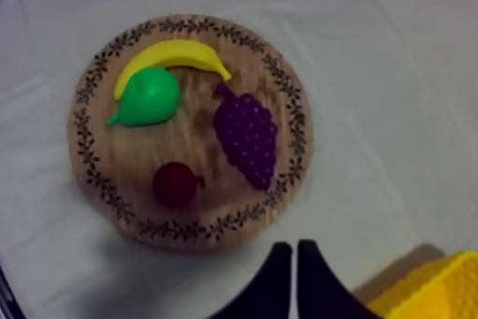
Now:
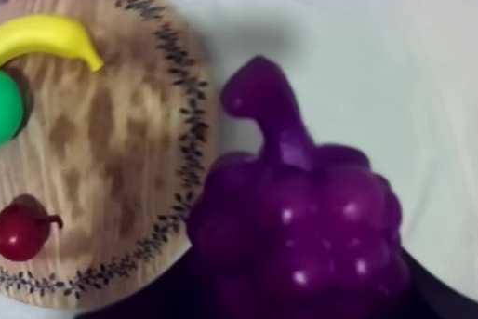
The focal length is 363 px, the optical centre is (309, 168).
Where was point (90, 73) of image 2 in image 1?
[221, 82]
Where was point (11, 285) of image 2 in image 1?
[156, 234]
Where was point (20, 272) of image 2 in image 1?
[166, 222]
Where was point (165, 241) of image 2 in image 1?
[284, 191]
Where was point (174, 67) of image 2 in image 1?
[278, 80]
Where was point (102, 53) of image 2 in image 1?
[228, 71]
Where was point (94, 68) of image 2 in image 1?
[226, 78]
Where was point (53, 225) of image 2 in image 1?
[197, 184]
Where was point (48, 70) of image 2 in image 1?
[188, 79]
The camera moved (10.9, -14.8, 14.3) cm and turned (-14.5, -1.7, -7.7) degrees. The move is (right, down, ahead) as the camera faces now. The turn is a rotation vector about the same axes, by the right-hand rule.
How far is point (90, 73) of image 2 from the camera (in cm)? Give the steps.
Same point in image 1: (221, 82)
Lens distortion: too large to triangulate
Depth ~ 25.8 cm
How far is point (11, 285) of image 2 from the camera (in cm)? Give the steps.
Same point in image 1: (156, 234)
Lens distortion: too large to triangulate
Depth ~ 22.9 cm
